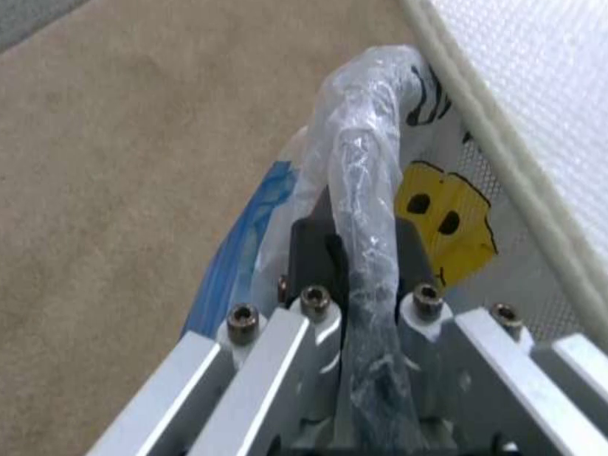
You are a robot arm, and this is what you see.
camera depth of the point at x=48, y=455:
366 millimetres
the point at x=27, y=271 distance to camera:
447 millimetres
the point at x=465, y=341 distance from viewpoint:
77 millimetres
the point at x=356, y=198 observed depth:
106 millimetres
